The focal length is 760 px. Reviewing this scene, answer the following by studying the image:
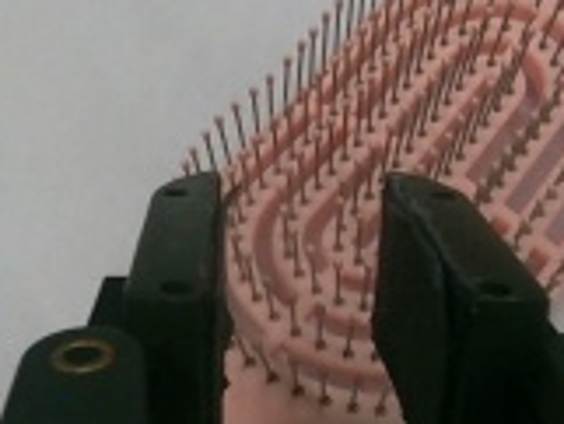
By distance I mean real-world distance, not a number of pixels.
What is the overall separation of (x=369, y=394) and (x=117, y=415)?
72 mm

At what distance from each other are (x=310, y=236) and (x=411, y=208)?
0.052m

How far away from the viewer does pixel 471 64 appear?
0.174 meters

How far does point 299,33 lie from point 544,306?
13.4cm

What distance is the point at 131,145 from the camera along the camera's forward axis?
0.178 m

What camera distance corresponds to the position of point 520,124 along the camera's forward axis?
6.78 inches

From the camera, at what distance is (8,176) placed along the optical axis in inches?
6.86

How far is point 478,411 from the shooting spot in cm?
7.7

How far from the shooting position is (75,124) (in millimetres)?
181

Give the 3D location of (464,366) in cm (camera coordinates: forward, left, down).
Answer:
(7.5, -1.8, 1.5)

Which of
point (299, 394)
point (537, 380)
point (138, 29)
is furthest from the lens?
point (138, 29)

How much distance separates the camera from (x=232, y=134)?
0.180 metres

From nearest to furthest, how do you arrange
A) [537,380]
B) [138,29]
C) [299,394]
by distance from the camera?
[537,380] → [299,394] → [138,29]

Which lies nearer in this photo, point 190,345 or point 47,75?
point 190,345

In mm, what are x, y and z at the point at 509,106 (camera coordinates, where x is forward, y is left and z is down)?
(171, -50, -23)

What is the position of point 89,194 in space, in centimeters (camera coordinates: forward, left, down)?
(17.2, 4.4, -0.4)

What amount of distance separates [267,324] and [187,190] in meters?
0.034

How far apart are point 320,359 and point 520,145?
7.1 centimetres

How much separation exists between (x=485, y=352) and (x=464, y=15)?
124mm

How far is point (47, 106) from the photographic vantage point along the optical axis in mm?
184

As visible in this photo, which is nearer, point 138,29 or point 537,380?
point 537,380

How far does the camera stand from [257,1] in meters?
0.200

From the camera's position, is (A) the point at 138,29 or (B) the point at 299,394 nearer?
(B) the point at 299,394
